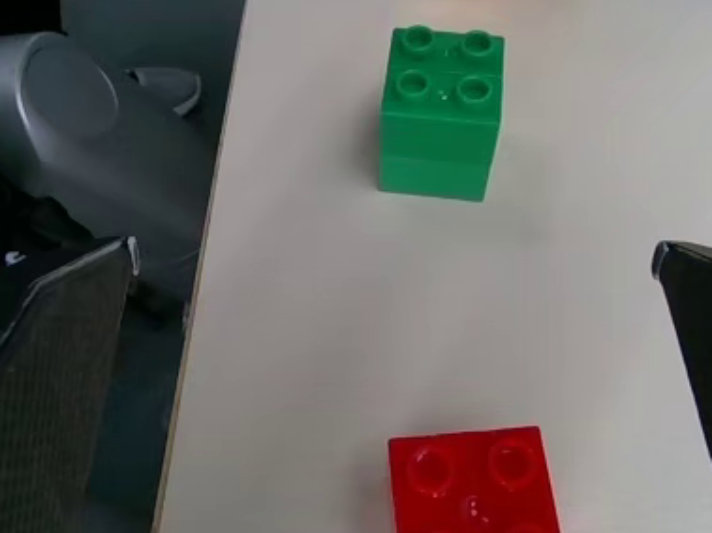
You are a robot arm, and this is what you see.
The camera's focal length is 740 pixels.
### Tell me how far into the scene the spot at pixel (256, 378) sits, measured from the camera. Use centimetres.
Depth: 19.7 centimetres.

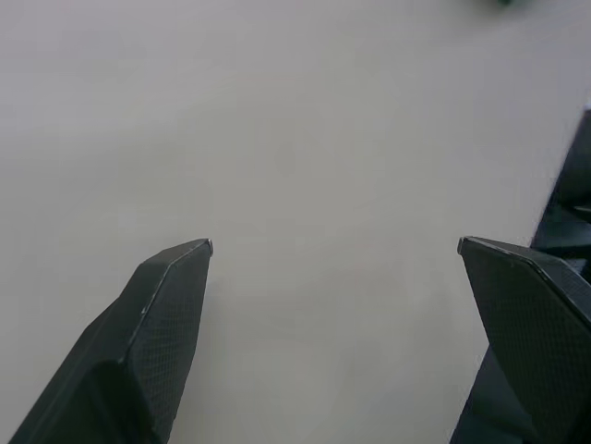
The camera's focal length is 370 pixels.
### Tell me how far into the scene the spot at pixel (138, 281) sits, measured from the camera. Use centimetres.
Depth: 6.9 centimetres.

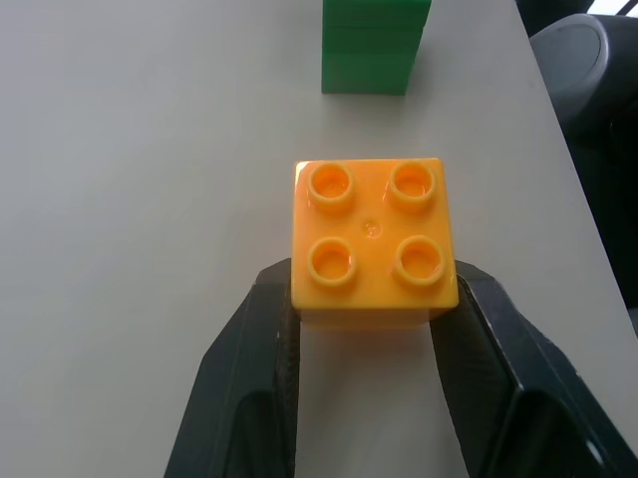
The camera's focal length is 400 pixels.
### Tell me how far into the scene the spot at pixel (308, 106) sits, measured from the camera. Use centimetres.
Depth: 14.5 centimetres.

